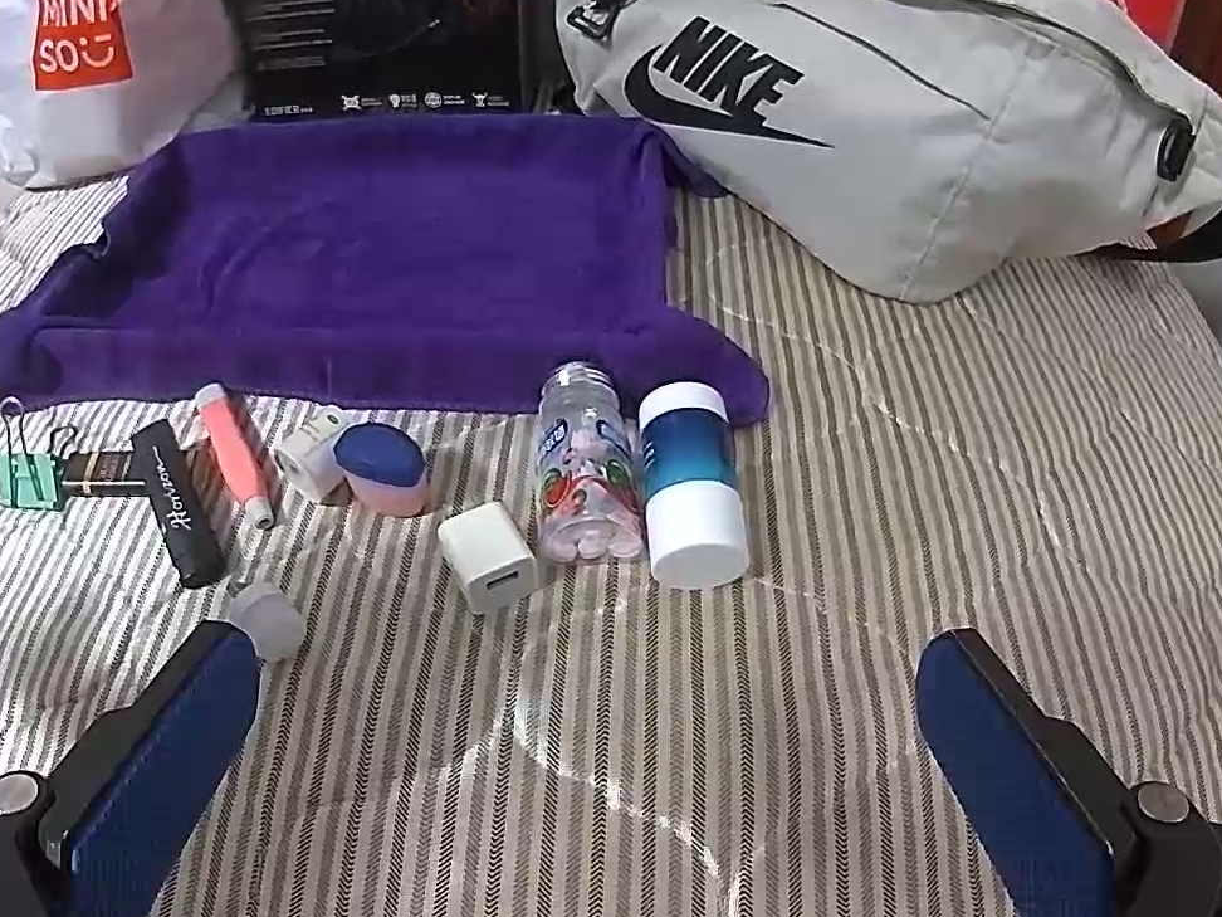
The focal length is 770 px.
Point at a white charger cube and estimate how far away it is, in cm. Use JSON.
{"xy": [485, 549], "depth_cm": 26.6}
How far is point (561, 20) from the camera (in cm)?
47.9
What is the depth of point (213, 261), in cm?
41.3
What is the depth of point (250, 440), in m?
0.330
